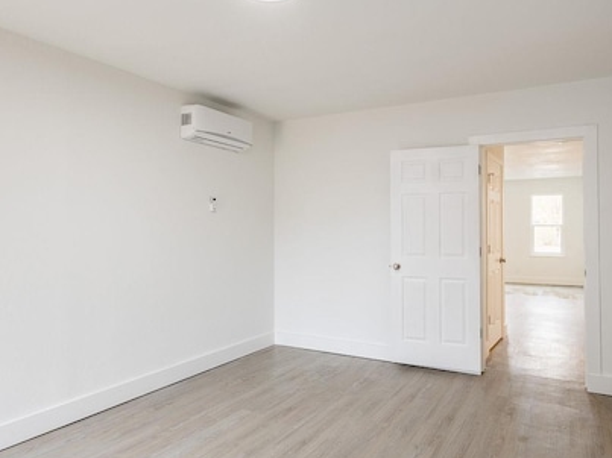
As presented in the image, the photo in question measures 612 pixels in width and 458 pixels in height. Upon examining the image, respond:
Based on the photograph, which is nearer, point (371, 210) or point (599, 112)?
point (599, 112)

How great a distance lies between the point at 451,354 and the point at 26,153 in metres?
3.76

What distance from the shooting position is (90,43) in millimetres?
2983

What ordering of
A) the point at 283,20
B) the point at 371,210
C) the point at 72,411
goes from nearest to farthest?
1. the point at 283,20
2. the point at 72,411
3. the point at 371,210

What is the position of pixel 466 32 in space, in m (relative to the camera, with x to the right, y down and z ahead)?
(1.02, -1.24, 2.69)

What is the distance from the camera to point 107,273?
11.2 feet

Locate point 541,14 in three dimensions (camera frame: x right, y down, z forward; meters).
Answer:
(1.37, -1.24, 2.44)

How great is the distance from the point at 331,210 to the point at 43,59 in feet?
9.47

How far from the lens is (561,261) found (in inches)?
390

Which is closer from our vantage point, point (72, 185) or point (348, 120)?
point (72, 185)

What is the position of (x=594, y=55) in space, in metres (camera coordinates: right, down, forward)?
(2.06, -1.24, 3.00)

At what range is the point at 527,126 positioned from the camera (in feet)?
12.4

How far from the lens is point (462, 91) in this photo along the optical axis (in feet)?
12.8

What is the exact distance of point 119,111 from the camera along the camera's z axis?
11.4 ft

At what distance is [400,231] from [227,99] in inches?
83.6

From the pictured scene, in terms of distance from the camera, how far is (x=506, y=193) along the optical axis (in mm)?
10686

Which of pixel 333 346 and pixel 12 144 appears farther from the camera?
pixel 333 346

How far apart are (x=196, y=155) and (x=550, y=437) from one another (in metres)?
3.56

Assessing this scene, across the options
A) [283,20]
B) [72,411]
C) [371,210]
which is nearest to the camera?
[283,20]

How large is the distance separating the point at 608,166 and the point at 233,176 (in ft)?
11.2

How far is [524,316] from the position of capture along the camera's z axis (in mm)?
6615

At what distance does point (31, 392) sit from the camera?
295 centimetres

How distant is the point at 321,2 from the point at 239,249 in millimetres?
2829
